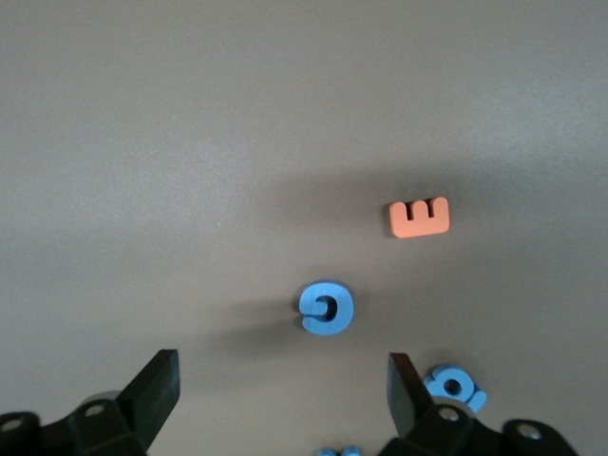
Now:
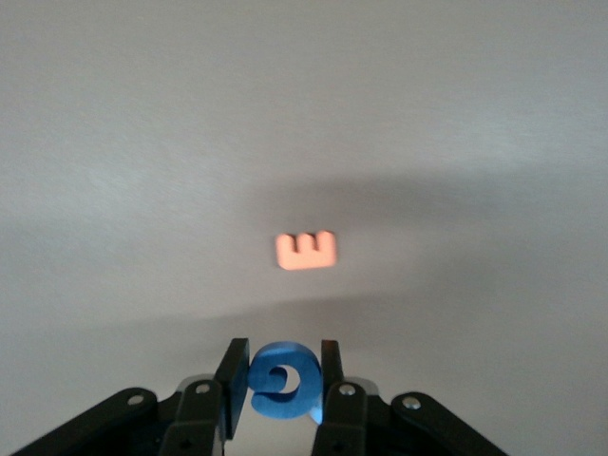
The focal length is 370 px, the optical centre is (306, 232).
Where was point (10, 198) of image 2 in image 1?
[124, 177]
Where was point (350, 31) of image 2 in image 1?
out of view
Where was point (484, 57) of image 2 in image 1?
out of view
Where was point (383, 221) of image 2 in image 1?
[498, 185]
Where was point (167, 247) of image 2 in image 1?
[277, 220]
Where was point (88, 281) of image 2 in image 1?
[200, 257]
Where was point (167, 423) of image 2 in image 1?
on the gripper
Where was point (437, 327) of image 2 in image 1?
[556, 295]
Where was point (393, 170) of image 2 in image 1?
[508, 131]
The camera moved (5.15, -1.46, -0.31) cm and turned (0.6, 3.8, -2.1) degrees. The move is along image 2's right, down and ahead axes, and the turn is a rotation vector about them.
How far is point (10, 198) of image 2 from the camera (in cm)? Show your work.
Same point in image 1: (124, 177)
Lens distortion: small
With the camera's turn undone = (124, 177) rotated by (-0.6, -3.8, 2.1) degrees = (95, 172)
Disparity in x = 95 - 10 = 85 px
Pixels from centre = 95 - 306 = -211 px
Depth = (focal length * move right - pixels from centre * move ahead) / disparity = (370 * 5.15 - (-211) * (-0.31)) / 85 = (1905.5 - 65.41) / 85 = 1840.09 / 85 = 21.6 cm
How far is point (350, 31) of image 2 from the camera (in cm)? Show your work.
Same point in image 1: out of view, so can't triangulate
Depth by eye ≈ 21.1 cm
